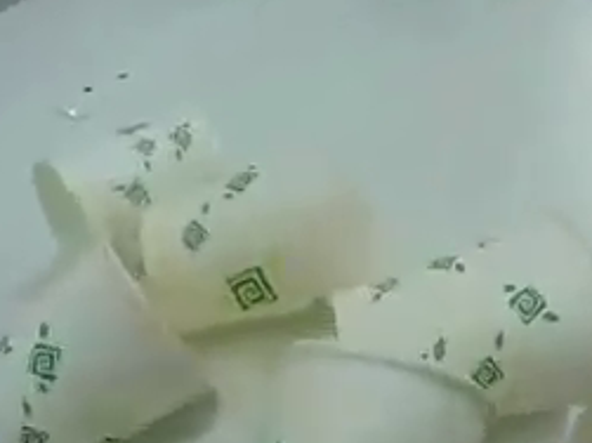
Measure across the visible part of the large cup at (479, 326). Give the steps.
Actual size ≈ 5.3 cm
Endpoints: (454, 257), (510, 412)
Size in the image = √((510 − 454)² + (412 − 257)²) = 165 px
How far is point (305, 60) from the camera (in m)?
0.373
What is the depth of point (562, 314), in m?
0.141
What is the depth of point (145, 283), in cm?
17.3
